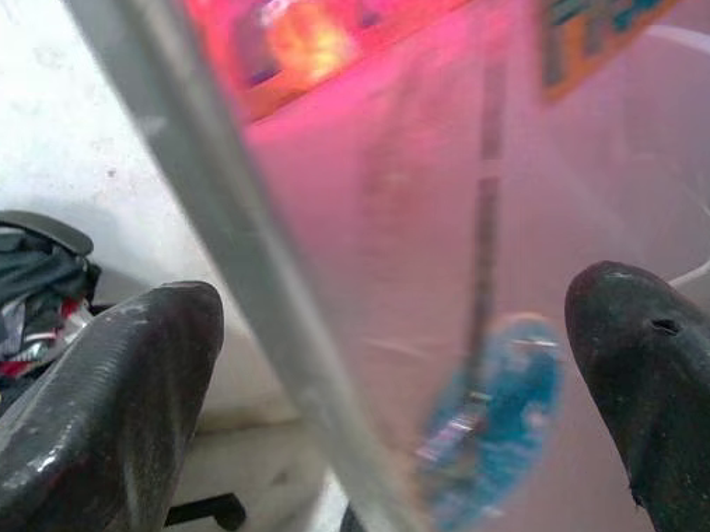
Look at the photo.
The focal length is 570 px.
The surface at (x=667, y=436) and the surface at (x=160, y=356) sit about 6 cm from each other.
From where the picture was taken, the surface at (x=114, y=472) is about 6 cm away.
The surface at (x=23, y=431) sits 6 cm from the camera.
The estimated depth of the surface at (x=160, y=356) from the camera is 7 cm.
The scene depth at the surface at (x=667, y=436) is 7 cm.
